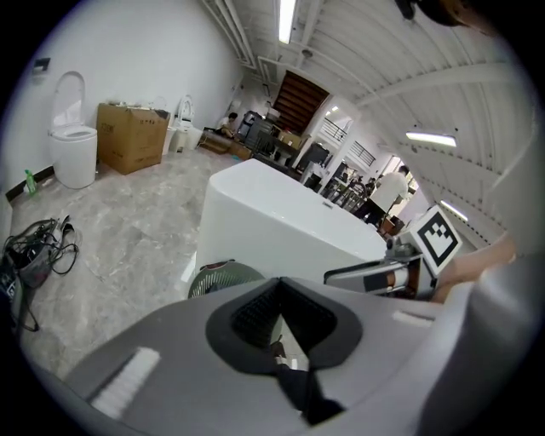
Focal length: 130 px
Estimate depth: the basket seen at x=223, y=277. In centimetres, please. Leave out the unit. 50.4
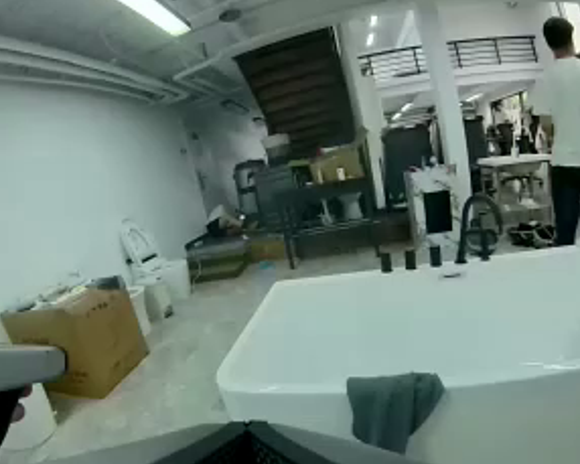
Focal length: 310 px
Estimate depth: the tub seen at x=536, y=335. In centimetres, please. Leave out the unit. 98.2
